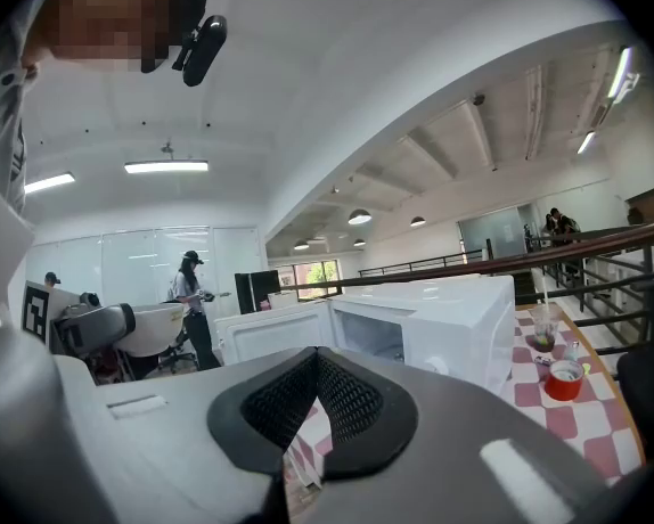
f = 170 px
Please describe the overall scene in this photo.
The photo shows a bright, white-walled indoor space seen past a gripper with dark, textured fingers. A white appliance stands on a table with a checkered cloth, alongside a red container and a clear cup. In the background, there are several people, a dark railing and ceiling lights.
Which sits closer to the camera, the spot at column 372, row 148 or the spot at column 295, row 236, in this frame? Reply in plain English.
It's the spot at column 372, row 148.
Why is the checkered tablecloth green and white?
The tablecloth is not green and white; its checks are a pinkish red and white.
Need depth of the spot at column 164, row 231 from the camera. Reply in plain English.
About 249 centimetres.
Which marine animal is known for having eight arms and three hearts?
The octopus
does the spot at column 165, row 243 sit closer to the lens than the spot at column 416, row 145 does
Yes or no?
Yes.
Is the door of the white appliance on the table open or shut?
Open
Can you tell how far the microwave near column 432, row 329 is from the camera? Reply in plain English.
That's 21 centimetres.
